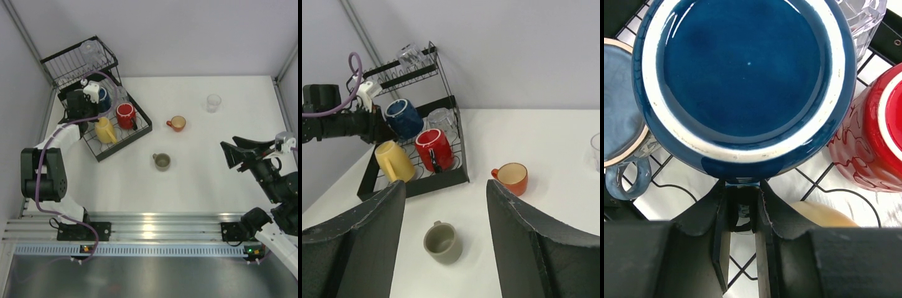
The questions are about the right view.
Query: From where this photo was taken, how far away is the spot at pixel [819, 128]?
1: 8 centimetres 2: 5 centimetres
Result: 1
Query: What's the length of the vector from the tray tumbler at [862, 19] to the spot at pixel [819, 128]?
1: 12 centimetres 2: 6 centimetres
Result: 1
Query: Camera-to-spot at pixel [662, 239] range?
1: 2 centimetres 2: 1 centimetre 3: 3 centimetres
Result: 3
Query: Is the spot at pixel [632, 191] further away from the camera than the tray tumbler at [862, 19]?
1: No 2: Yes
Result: 2
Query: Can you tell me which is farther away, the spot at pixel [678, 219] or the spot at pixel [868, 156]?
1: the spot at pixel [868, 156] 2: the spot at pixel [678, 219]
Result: 1
